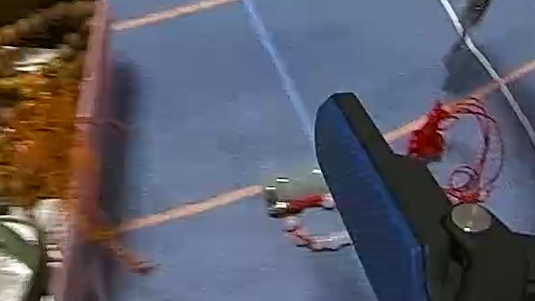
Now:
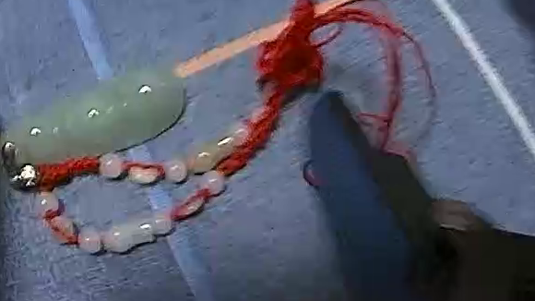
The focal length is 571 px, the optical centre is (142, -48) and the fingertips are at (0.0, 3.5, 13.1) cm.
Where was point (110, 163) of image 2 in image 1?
[327, 199]
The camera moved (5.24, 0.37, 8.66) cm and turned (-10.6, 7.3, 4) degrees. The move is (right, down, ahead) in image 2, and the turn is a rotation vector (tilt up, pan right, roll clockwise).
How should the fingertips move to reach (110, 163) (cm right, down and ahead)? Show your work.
In image 1: (327, 199)
Lens distortion: too large to triangulate
Depth ≈ 11.4 cm
Right of the camera ≈ -0.7 cm
Down from the camera ≈ 4.4 cm
Offset = (right, down, depth) - fingertips = (-0.7, 4.4, 11.4) - (0.0, 3.5, 13.1) = (-0.7, 0.9, -1.7) cm
Between the fingers? yes
